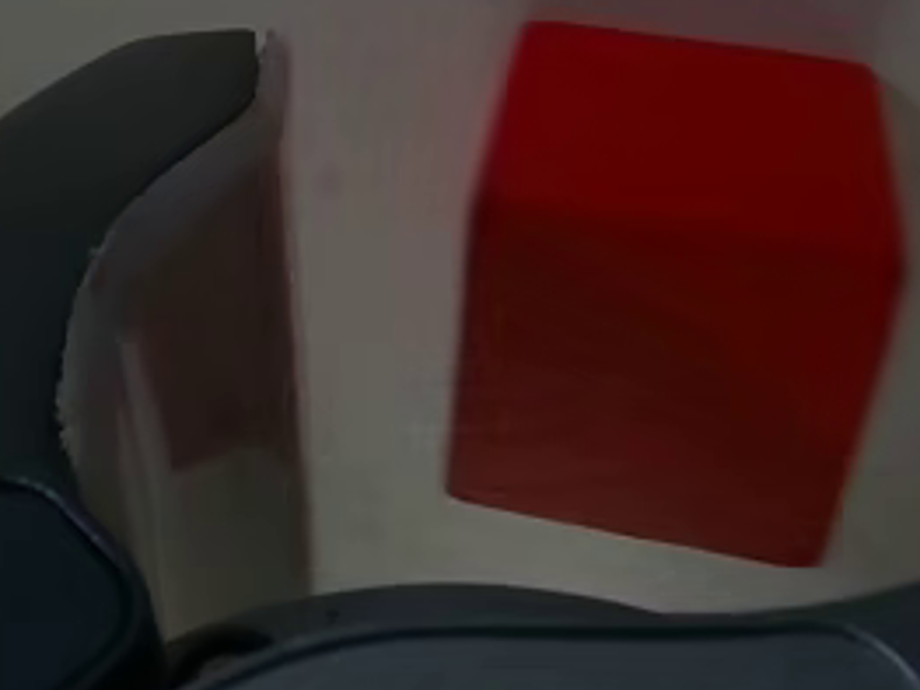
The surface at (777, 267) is 47 millimeters above the work surface.
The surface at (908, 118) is 0 millimeters above the work surface.
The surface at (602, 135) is 30 millimeters above the work surface.
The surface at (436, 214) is 0 millimeters above the work surface.
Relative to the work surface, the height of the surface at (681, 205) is 43 millimeters.
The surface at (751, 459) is 49 millimeters above the work surface.
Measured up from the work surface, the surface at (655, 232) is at 47 millimeters.
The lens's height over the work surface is 150 millimeters.
